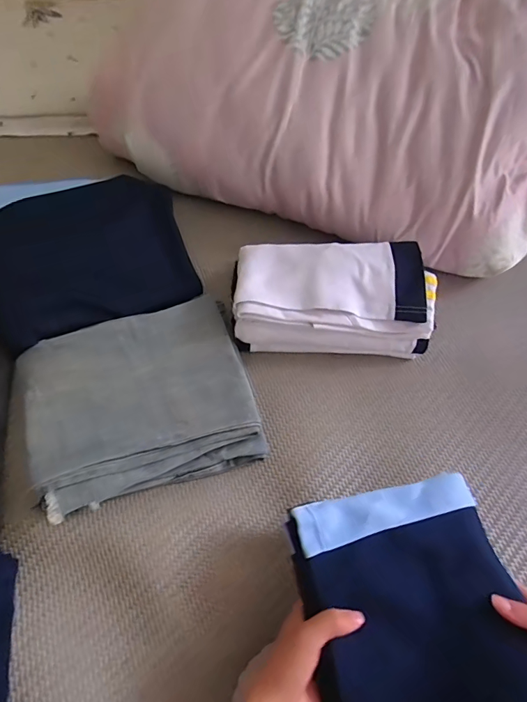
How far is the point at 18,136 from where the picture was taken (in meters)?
0.805

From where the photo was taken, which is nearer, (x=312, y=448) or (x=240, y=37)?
(x=312, y=448)

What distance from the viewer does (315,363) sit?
22.44 inches

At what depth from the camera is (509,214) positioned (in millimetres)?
576

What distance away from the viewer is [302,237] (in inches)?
26.34

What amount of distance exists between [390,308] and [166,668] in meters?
0.456

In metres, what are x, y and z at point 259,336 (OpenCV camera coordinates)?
(-0.005, -0.019, 0.541)

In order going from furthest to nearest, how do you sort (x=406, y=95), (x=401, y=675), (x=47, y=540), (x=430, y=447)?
(x=406, y=95)
(x=430, y=447)
(x=47, y=540)
(x=401, y=675)

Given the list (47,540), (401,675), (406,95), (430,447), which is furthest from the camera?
(406,95)

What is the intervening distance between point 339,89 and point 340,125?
1.91 inches

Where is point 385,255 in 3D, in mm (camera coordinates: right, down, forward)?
(162, -126, 553)

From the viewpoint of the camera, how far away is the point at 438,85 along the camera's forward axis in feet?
1.864

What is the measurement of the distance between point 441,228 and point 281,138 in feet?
0.856

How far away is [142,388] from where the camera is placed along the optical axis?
0.499 metres

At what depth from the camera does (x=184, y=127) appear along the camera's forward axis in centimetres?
62.8

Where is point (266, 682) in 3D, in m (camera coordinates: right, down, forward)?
(0.003, 0.269, 0.338)

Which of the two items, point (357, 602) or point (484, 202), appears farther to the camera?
point (484, 202)

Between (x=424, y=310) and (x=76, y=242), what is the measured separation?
0.458 metres

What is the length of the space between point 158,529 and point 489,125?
2.143 feet

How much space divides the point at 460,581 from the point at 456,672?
68mm

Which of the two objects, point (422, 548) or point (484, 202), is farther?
point (484, 202)

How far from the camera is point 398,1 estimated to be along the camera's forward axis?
0.619 metres

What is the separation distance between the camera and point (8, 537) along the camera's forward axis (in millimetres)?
441
